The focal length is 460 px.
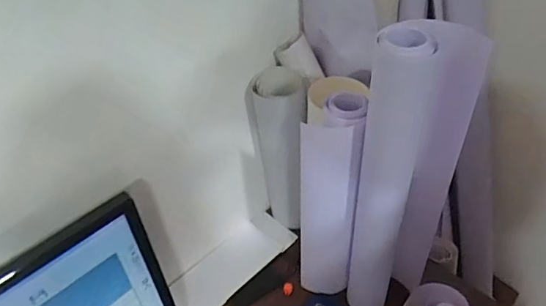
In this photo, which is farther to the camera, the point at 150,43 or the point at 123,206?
the point at 150,43

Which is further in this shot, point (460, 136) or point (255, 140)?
point (255, 140)

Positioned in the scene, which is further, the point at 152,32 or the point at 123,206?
the point at 152,32

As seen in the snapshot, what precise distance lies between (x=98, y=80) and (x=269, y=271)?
0.419 metres

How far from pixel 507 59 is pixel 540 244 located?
0.427 metres

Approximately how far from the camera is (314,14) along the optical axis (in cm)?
66.9

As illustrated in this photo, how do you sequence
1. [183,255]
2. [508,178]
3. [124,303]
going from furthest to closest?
[508,178] → [183,255] → [124,303]

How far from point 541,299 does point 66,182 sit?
41.28 inches

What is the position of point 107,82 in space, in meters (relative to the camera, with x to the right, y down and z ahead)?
(-0.230, -0.099, 0.642)

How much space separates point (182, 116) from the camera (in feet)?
2.285

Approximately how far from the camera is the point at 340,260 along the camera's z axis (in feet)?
2.374

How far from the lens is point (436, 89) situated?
1.695 ft

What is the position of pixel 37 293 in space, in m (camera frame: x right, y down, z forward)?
(-0.230, 0.137, 0.458)

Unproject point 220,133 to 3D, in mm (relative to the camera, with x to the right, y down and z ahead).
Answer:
(-82, -31, 724)

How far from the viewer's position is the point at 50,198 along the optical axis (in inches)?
20.87

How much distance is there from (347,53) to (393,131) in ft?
0.548

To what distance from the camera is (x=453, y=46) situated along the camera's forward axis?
45.2 cm

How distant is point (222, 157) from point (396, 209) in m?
0.285

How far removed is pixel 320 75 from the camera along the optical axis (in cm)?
71.2

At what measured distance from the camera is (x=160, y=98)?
26.37 inches

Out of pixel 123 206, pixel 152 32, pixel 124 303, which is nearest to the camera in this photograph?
pixel 123 206

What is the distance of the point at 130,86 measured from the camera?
0.646 m

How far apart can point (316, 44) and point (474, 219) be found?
0.677 metres
